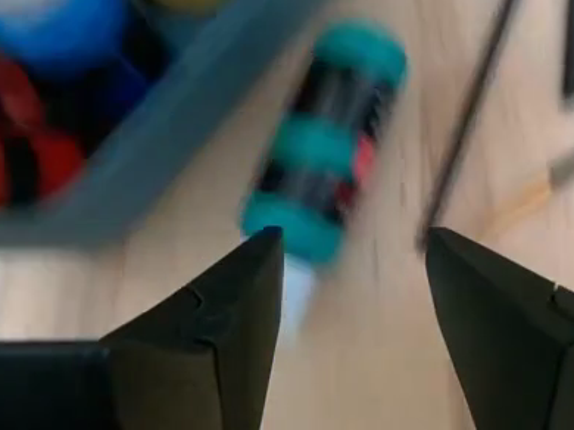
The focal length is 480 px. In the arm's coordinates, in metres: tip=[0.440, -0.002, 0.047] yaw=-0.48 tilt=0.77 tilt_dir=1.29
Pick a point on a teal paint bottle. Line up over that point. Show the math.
Teal paint bottle: pixel (326, 142)
Where the gripper would land: (376, 287)
Error right in the image ≈ -0.010 m
Error up in the image ≈ 0.037 m
Image right, in the arm's axes = (cos(yaw), sin(yaw)) = (cos(-0.48), sin(-0.48)) = (0.887, -0.462)
Image up, in the arm's axes = (-sin(yaw), cos(yaw)) = (0.462, 0.887)
Move = error right × image right + error up × image up = -0.010 × (0.887, -0.462) + 0.037 × (0.462, 0.887) = (0.008, 0.037) m
New position = tip + move = (0.440, -0.002) + (0.008, 0.037) = (0.448, 0.035) m
Length of the move = √(0.008² + 0.037²) = 0.038 m
Lined up already (within 0.02 m)? 0.038 ≥ 0.02, so no
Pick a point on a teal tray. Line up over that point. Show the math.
Teal tray: pixel (208, 92)
Where the gripper would land: (376, 287)
Error right in the image ≈ -0.047 m
Error up in the image ≈ 0.056 m
Image right, in the arm's axes = (cos(yaw), sin(yaw)) = (cos(-0.48), sin(-0.48)) = (0.887, -0.462)
Image up, in the arm's axes = (-sin(yaw), cos(yaw)) = (0.462, 0.887)
Move = error right × image right + error up × image up = -0.047 × (0.887, -0.462) + 0.056 × (0.462, 0.887) = (-0.016, 0.071) m
New position = tip + move = (0.440, -0.002) + (-0.016, 0.071) = (0.424, 0.069) m
Length of the move = √((-0.016)² + 0.071²) = 0.073 m
Lined up already (within 0.02 m)? 0.073 ≥ 0.02, so no
